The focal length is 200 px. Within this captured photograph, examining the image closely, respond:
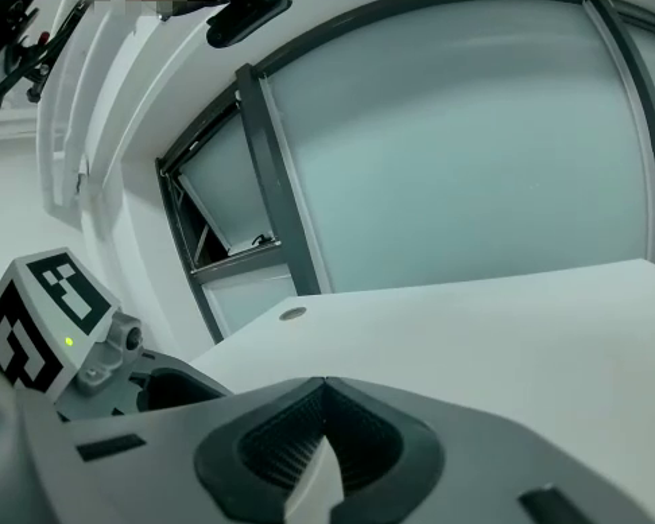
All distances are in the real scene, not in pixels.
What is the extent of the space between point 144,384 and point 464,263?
850 millimetres

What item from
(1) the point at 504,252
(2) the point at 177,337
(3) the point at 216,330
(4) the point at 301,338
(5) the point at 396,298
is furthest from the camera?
(3) the point at 216,330

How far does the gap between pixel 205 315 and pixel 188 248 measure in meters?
0.49

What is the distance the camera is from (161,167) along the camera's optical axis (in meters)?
1.09

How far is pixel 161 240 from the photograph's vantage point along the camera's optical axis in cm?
109.3

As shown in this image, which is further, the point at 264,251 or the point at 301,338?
the point at 264,251

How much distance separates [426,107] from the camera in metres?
0.58

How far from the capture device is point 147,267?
987 mm

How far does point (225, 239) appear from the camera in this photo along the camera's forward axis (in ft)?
4.64

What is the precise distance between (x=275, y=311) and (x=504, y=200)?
0.81 metres

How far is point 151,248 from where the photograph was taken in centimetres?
102.9

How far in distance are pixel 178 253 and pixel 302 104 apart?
3.825 feet

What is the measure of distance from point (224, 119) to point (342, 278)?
3.164 feet

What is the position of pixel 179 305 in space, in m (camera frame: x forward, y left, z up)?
(1.138, 0.969, -0.269)

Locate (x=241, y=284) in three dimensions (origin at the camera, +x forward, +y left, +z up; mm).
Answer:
(1141, 506, -131)

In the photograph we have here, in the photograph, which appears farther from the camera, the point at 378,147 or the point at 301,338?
the point at 378,147

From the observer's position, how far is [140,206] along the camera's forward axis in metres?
0.99

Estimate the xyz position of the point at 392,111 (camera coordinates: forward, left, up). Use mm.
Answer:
(629, -232, 538)

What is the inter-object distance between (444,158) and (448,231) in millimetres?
250

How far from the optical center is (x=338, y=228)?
0.83 m

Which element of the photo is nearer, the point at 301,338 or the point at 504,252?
the point at 301,338

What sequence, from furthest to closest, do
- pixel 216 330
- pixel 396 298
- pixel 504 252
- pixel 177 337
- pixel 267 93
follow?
pixel 216 330 > pixel 177 337 > pixel 267 93 > pixel 504 252 > pixel 396 298

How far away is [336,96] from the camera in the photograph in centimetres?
68.5
